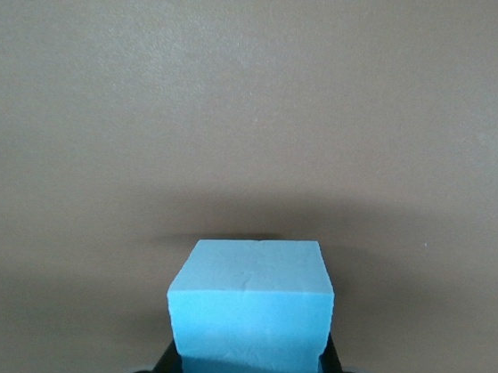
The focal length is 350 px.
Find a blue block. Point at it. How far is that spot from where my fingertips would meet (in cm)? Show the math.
Where the fingertips would meet: at (253, 347), depth ≈ 16.4 cm
Blue block: at (251, 302), depth ≈ 12.8 cm
Forward = object depth - fingertip depth = 12.8 - 16.4 = -3.6 cm
Right of the fingertips ≈ 0.2 cm
Down from the fingertips ≈ -3.1 cm
Distance = √(forward² + right² + down²) = √((-3.6)² + 0.2² + (-3.1)²) = 4.8 cm
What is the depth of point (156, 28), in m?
0.164
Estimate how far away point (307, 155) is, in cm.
18.3
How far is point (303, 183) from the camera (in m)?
0.186
